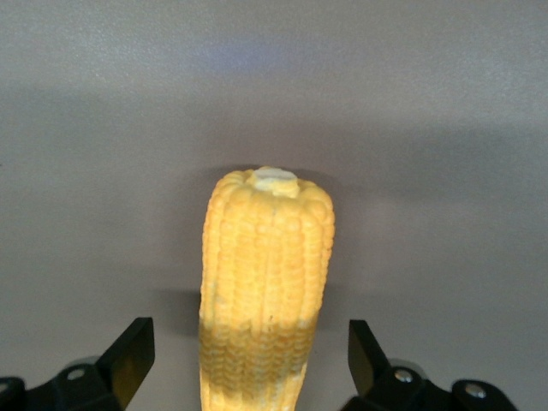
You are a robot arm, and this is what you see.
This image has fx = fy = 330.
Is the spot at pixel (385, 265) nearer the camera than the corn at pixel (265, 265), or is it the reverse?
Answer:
The corn at pixel (265, 265)
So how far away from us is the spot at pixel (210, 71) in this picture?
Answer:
13.6 cm
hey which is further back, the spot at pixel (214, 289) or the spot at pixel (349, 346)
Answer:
The spot at pixel (349, 346)
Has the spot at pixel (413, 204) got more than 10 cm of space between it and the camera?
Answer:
Yes
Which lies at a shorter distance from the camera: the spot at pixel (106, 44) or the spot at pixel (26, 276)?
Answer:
The spot at pixel (106, 44)
